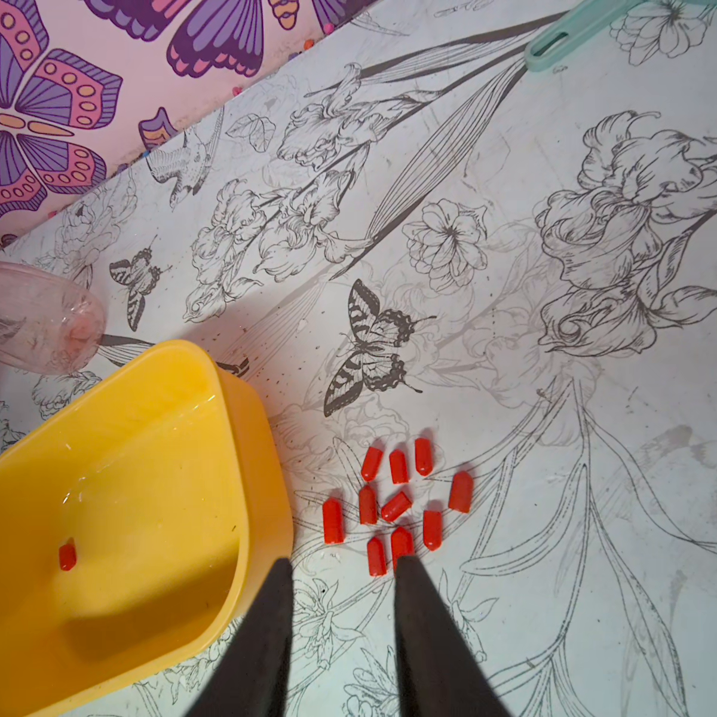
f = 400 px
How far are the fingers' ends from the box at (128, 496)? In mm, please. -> Around 290 mm to the box at (128, 496).
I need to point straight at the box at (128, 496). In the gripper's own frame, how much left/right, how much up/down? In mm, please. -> You'd move 174 mm to the left and 152 mm down.
